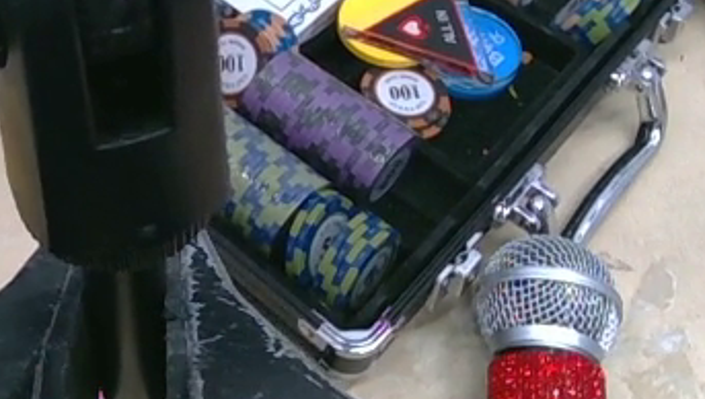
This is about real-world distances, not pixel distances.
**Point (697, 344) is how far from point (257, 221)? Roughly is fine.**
Approximately 18 cm.

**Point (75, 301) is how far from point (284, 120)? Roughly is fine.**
Approximately 27 cm.

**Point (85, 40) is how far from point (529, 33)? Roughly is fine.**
Approximately 40 cm.

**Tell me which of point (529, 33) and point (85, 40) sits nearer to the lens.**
Point (85, 40) is closer.

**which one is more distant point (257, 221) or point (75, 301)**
Point (257, 221) lies farther out.

